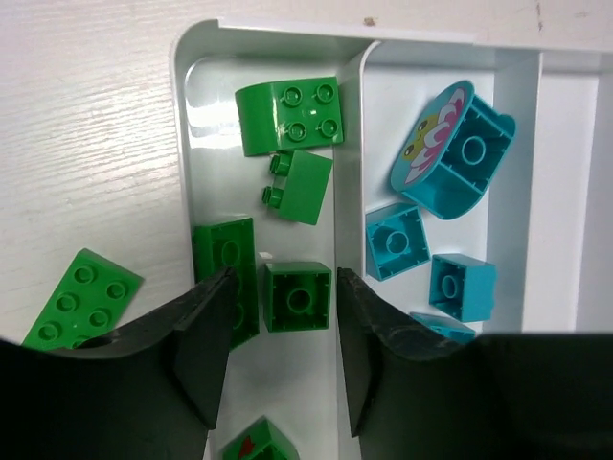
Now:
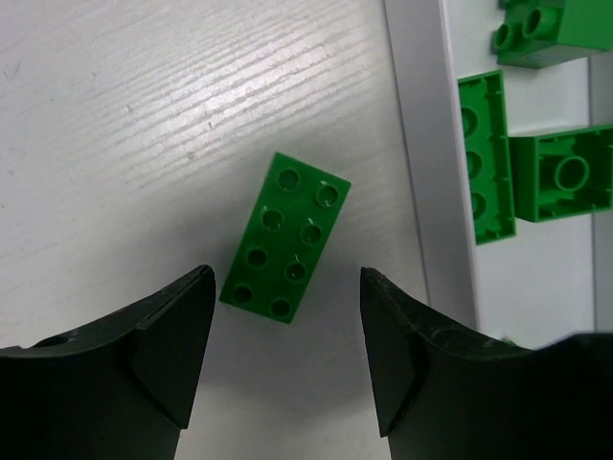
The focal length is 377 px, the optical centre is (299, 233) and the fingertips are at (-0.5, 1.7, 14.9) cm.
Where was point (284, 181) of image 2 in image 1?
[82, 274]
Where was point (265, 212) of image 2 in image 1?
[62, 296]
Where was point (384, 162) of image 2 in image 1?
[176, 266]
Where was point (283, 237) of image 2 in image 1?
[74, 317]
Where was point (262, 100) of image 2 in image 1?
[78, 208]
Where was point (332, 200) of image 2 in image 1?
[121, 294]
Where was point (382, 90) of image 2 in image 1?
[179, 214]
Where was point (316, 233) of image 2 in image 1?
[104, 317]
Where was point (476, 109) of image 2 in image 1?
[238, 243]
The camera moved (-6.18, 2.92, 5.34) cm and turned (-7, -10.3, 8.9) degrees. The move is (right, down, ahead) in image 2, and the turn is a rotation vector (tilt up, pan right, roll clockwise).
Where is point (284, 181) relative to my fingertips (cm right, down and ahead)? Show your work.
Same point in image 1: (82, 274)
Lens distortion: small
Without the rotation = (82, 274) rotated by (7, 10.3, -8.9) degrees = (171, 252)
Shift in x = 171 - 284 = -113 px
Pixels from centre = 171 - 299 = -128 px
Depth = (focal length * move right - pixels from centre * move ahead) / shift = (377 * (-6.18) - (-128) * 5.34) / (-113) = (-2329.86 - (-683.52)) / (-113) = -1646.34 / (-113) = 14.6 cm
Right of the camera = (x - centre x) * depth / focal length = (284 - 299) * 14.6 / 377 = -0.6 cm
Down from the camera = (y - centre y) * depth / focal length = (181 - 233) * 14.6 / 377 = -2.0 cm
From the fingertips = (right, down, depth) - fingertips = (-0.6, -2.0, 14.6) - (-0.5, 1.7, 14.9) = (-0.1, -3.7, -0.3) cm
Is that point where the fingertips would close? no
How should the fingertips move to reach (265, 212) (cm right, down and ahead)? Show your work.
Same point in image 1: (62, 296)
Lens distortion: small
Without the rotation = (62, 296) rotated by (7, 10.3, -8.9) degrees = (158, 273)
Shift in x = 158 - 265 = -107 px
Pixels from centre = 158 - 299 = -141 px
Depth = (focal length * move right - pixels from centre * move ahead) / shift = (377 * (-6.18) - (-141) * 5.34) / (-107) = (-2329.86 - (-752.94)) / (-107) = -1576.92 / (-107) = 14.7 cm
Right of the camera = (x - centre x) * depth / focal length = (265 - 299) * 14.7 / 377 = -1.3 cm
Down from the camera = (y - centre y) * depth / focal length = (212 - 233) * 14.7 / 377 = -0.8 cm
From the fingertips = (right, down, depth) - fingertips = (-1.3, -0.8, 14.7) - (-0.5, 1.7, 14.9) = (-0.8, -2.5, -0.2) cm
Is that point where the fingertips would close? no
